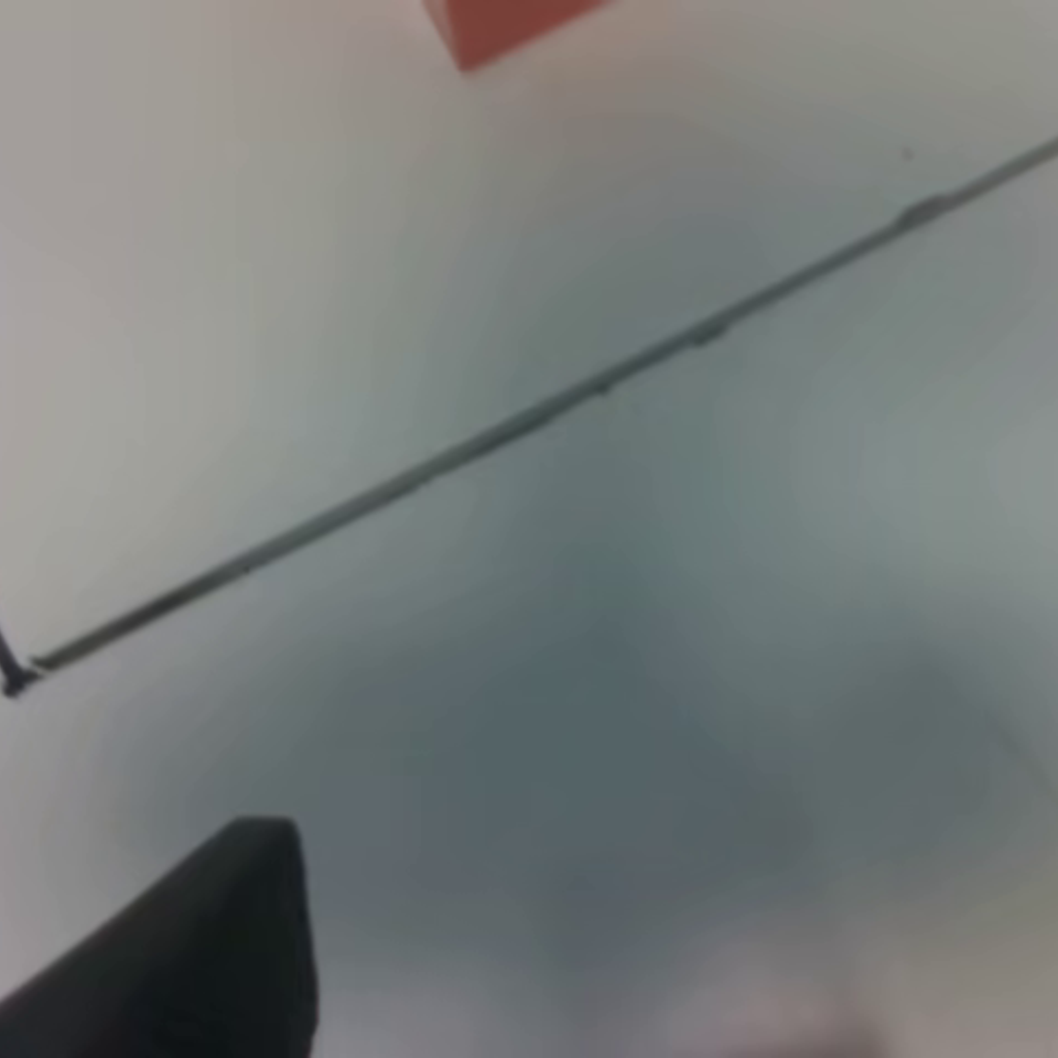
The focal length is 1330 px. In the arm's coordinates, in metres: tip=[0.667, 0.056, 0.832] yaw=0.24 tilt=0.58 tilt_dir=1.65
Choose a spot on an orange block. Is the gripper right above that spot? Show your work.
Orange block: pixel (483, 38)
Spot straight below the gripper: (661, 829)
Error right in the picture: about -0.026 m
Error up in the picture: about 0.110 m
Picture right, in the arm's axes = (cos(yaw), sin(yaw)) = (cos(0.24), sin(0.24)) = (0.971, 0.238)
Picture up, in the arm's axes = (-sin(yaw), cos(yaw)) = (-0.238, 0.971)
Move = error right * picture right + error up * picture up = -0.026 * (0.971, 0.238) + 0.110 * (-0.238, 0.971) = (-0.051, 0.101) m
Target = tip + move = (0.667, 0.056) + (-0.051, 0.101) = (0.616, 0.157) m
Length of the move = sqrt((-0.051)^2 + 0.101^2) = 0.113 m
Lined up (within 0.02 m)? 0.113 >= 0.02, so no
